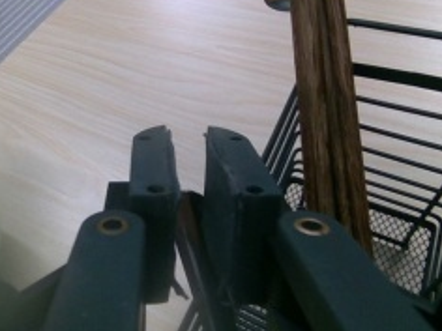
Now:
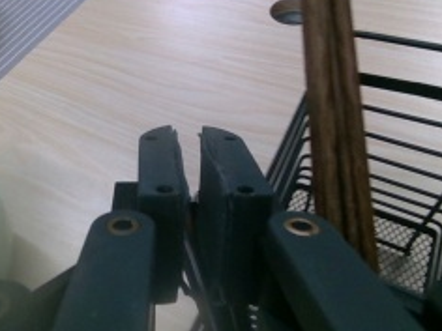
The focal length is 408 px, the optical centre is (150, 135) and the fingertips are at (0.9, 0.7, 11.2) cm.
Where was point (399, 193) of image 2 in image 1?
[393, 185]
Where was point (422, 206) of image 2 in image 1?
[418, 199]
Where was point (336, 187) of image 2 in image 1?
[328, 184]
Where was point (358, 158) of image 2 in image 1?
[352, 154]
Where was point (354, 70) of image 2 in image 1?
[347, 60]
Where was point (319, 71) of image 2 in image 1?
[309, 63]
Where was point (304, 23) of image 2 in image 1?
[293, 11]
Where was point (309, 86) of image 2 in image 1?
[300, 79]
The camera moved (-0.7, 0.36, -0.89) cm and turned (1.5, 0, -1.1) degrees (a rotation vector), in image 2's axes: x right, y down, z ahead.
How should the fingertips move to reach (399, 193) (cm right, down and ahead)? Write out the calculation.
In image 1: (393, 185)
Lens distortion: small
Corrected for the turn = (393, 185) rotated by (-1.5, 0, 1.1) degrees = (393, 201)
Parallax in y = 201 - 193 = 8 px, too small to triangulate
Estimated depth ~ 27.6 cm
Right of the camera ~ 17.0 cm
Down from the camera ~ 4.0 cm
Offset = (right, down, depth) - fingertips = (17.0, 4.0, 27.6) - (0.9, 0.7, 11.2) = (16.1, 3.3, 16.4) cm
Between the fingers? no
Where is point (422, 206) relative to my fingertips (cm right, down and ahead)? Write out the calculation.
In image 1: (418, 199)
Lens distortion: small
Corrected for the turn = (418, 199) rotated by (-1.5, 0, 1.1) degrees = (418, 215)
Parallax in y = 215 - 206 = 9 px, too small to triangulate
Estimated depth ~ 25.6 cm
Right of the camera = (x - centre x) * depth / focal length = (422 - 150) * 25.6 / 408 = 17.1 cm
Down from the camera = (y - centre y) * depth / focal length = (206 - 135) * 25.6 / 408 = 4.5 cm
Offset = (right, down, depth) - fingertips = (17.1, 4.5, 25.6) - (0.9, 0.7, 11.2) = (16.2, 3.8, 14.4) cm
Between the fingers? no
